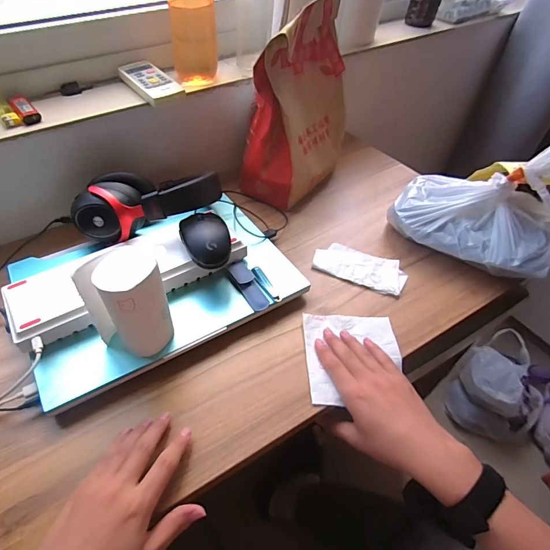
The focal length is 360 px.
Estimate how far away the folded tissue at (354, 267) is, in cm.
54.6
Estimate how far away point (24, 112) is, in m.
0.521
